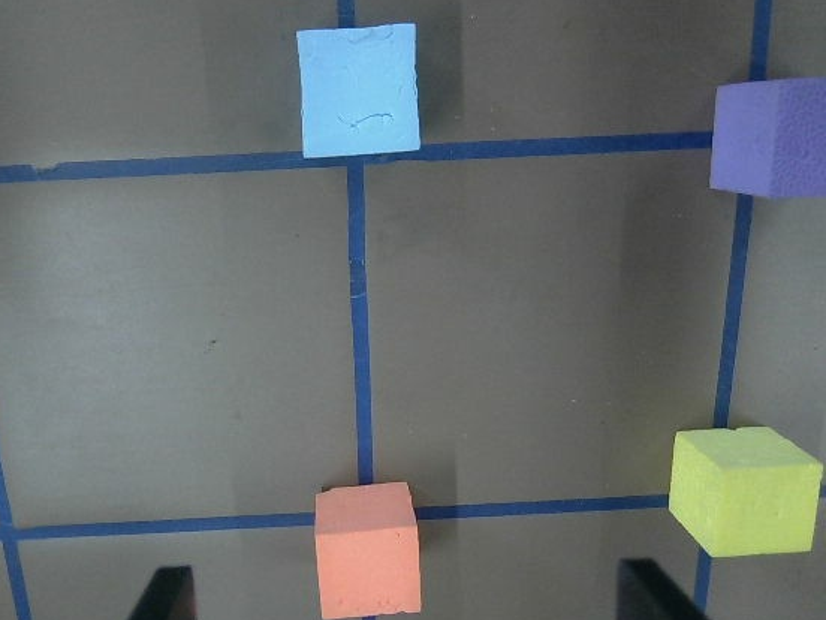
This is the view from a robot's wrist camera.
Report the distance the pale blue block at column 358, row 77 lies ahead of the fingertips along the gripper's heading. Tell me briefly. Around 20.2cm to go.
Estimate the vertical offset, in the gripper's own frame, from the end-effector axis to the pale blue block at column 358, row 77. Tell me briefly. A correction of 16.0cm up.
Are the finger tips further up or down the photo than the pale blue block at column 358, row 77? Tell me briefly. In the photo, the finger tips appear further down.
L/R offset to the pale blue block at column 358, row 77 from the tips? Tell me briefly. 0.9cm to the left, roughly.
